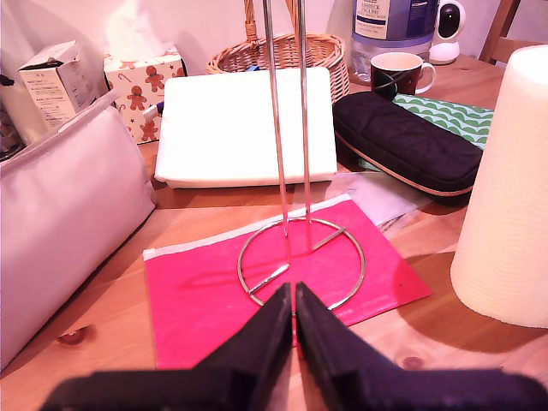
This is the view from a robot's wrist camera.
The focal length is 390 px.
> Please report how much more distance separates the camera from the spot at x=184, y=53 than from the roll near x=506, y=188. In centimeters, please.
41.6 centimeters
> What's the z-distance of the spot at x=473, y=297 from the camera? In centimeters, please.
34.4 centimeters
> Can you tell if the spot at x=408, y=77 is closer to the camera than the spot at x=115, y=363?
no
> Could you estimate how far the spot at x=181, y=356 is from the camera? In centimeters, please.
34.0 centimeters
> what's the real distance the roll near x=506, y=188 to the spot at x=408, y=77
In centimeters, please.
39.2 centimeters
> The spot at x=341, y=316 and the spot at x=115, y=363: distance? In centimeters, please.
20.5 centimeters
